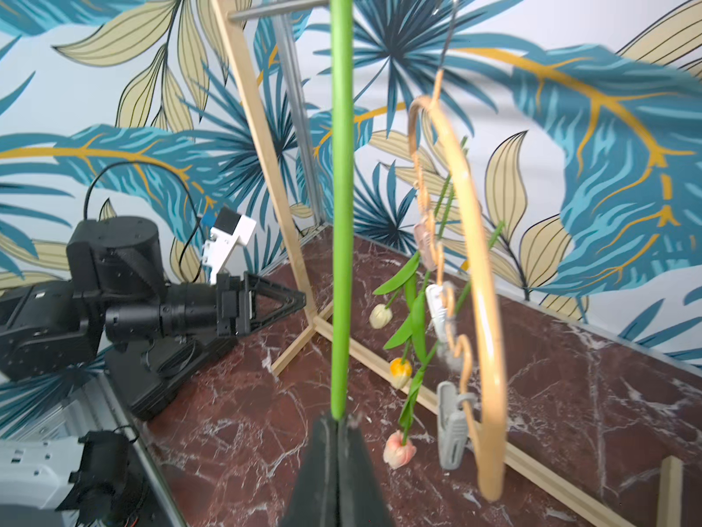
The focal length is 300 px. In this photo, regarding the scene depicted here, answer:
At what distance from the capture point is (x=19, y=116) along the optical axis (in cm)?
43.5

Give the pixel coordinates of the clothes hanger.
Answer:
[495,388]

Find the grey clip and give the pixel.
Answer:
[450,428]

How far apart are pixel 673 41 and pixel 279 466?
810 millimetres

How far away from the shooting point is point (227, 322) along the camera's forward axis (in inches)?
12.18

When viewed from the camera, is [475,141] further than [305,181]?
No

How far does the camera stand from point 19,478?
33.1cm

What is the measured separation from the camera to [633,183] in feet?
1.668

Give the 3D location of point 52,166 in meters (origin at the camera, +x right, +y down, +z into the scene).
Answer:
(-0.526, -0.160, 0.485)

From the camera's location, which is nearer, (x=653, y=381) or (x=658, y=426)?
(x=658, y=426)

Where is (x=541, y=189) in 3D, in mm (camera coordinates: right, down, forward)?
(363, -134, 591)

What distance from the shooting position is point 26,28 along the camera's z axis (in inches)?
16.25

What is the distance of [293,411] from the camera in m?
0.568

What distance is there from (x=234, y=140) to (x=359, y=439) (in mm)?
794

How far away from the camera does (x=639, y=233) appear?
53.8 centimetres

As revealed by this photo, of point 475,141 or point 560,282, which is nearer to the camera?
point 475,141

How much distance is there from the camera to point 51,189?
494 millimetres

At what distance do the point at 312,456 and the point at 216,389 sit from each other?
64.1cm

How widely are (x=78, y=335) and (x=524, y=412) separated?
2.103 ft
